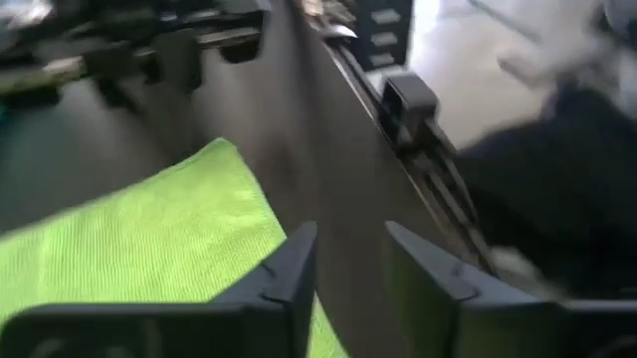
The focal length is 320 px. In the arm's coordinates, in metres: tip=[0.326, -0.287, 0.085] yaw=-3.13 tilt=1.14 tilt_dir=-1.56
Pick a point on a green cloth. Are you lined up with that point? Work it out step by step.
Green cloth: pixel (157, 244)
Spot straight below the gripper: (340, 335)
Offset right in the image ≈ -0.123 m
Offset up in the image ≈ 0.061 m
Image right, in the arm's axes = (cos(yaw), sin(yaw)) = (cos(-3.13), sin(-3.13)) = (-1.000, -0.012)
Image up, in the arm's axes = (-sin(yaw), cos(yaw)) = (0.012, -1.000)
Move = offset right × image right + offset up × image up = -0.123 × (-1.000, -0.012) + 0.061 × (0.012, -1.000) = (0.124, -0.060) m
Target = tip + move = (0.326, -0.287) + (0.124, -0.060) = (0.450, -0.347) m
Length of the move = √(0.124² + (-0.060)²) = 0.138 m
Lined up (within 0.02 m)? 0.138 ≥ 0.02, so no
